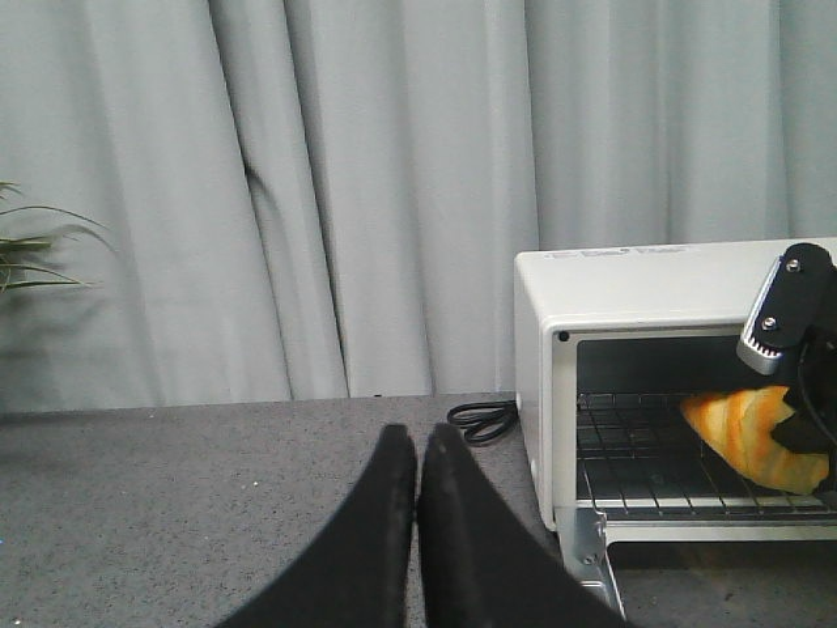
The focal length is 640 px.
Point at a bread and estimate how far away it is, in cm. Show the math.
Location: (736, 421)
Opposite edges: (730, 464), (787, 407)
Apparent span = √((787 − 730)² + (464 − 407)²) = 81 px
Real span ≈ 6.1 cm
Depth = focal length × real span ÷ apparent span = 640 × 6.1 ÷ 81 = 48.2 cm
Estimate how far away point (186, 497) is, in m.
0.636
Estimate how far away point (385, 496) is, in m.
0.085
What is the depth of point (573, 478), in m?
0.507
